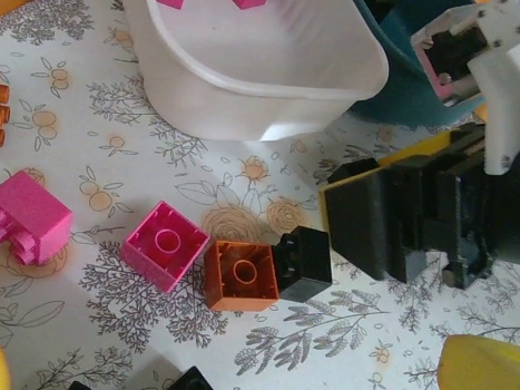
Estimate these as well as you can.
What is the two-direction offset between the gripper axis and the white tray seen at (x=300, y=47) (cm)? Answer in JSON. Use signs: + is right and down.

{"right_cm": 6.8, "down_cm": -3.2}

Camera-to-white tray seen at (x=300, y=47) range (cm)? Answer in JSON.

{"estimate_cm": 35.7}

